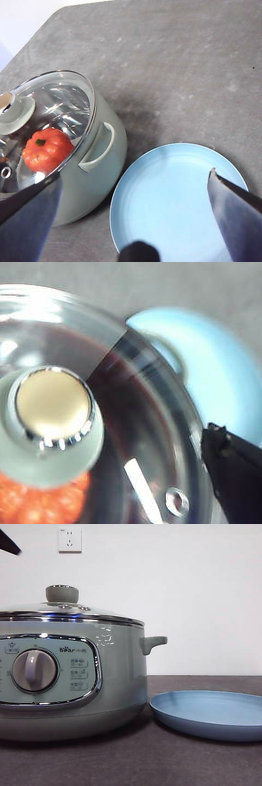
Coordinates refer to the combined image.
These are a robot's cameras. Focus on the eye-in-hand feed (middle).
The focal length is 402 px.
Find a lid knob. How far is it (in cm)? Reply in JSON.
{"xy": [47, 418], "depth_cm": 20.0}
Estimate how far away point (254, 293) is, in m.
0.586
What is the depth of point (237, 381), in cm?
49.0
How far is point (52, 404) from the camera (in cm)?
20.4
